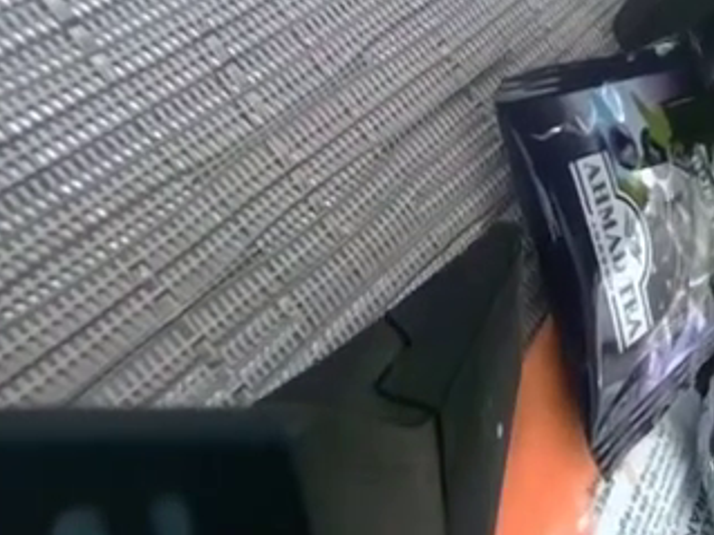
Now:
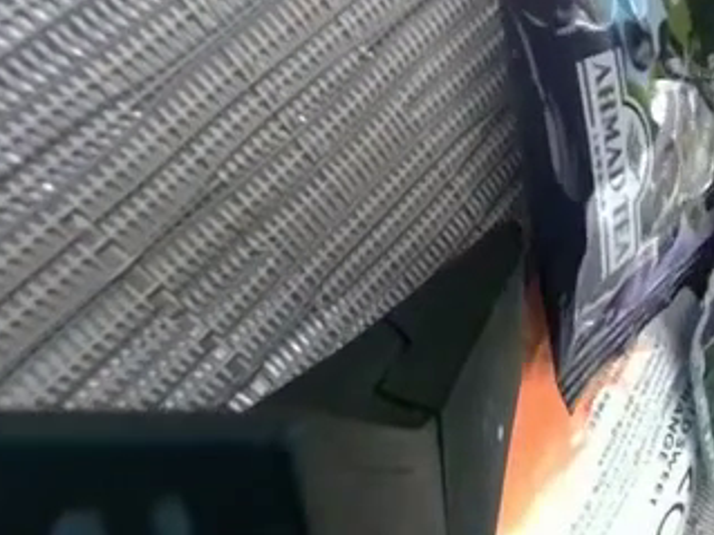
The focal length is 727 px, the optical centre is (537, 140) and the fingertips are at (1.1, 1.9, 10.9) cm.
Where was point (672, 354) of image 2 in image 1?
[679, 448]
